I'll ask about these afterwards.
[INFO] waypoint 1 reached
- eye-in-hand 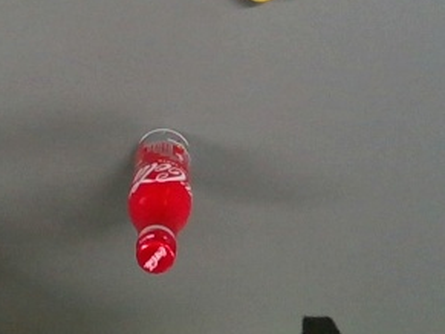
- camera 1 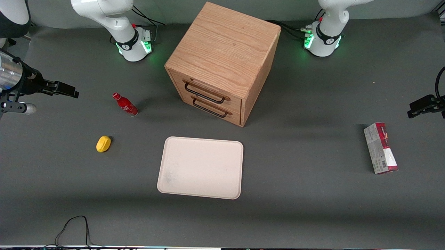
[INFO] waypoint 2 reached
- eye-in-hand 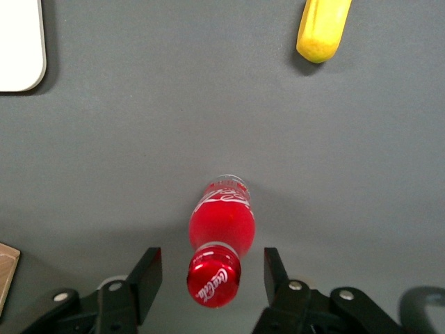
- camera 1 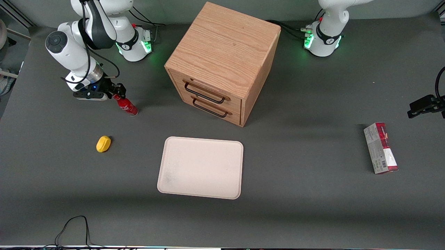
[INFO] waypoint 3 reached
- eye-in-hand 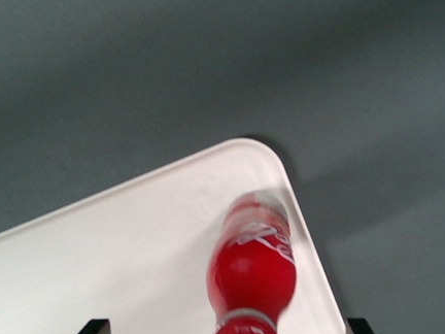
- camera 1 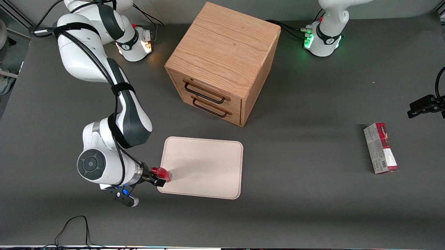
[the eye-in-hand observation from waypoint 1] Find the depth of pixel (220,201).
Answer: 60 cm
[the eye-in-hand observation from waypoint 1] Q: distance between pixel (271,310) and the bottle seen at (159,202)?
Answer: 26 cm
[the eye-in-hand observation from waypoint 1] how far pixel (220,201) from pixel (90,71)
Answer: 18 cm
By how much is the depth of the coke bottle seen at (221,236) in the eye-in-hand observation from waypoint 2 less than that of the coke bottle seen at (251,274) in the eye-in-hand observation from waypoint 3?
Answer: 6 cm
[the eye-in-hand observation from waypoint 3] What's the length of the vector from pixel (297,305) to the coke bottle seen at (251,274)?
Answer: 14 cm
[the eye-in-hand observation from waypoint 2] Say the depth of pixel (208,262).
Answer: 13 cm
